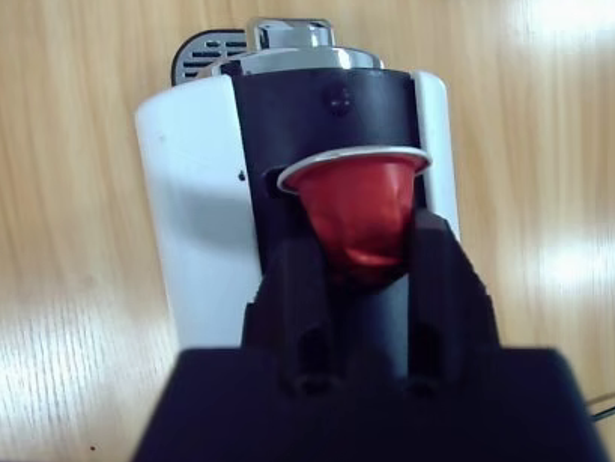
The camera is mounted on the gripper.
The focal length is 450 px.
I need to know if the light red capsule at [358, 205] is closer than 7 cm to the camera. no
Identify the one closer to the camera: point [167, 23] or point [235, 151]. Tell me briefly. Point [235, 151] is nearer.
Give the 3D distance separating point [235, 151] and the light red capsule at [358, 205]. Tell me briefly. Somewhere around 3.5 cm.
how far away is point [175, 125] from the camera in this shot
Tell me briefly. 12.0 cm or so.
